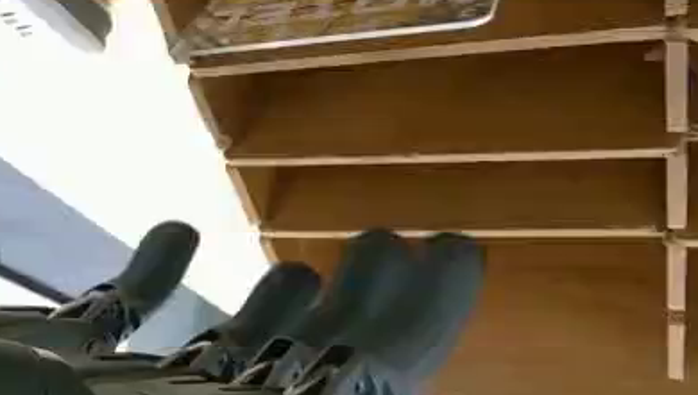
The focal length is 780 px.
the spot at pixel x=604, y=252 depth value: 0.234 m
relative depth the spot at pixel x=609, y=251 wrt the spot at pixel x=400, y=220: 0.037 m
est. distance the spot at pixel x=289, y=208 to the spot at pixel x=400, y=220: 0.032 m
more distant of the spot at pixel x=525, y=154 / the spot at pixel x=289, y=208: The spot at pixel x=289, y=208
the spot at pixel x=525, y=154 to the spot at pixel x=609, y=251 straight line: 0.081 m
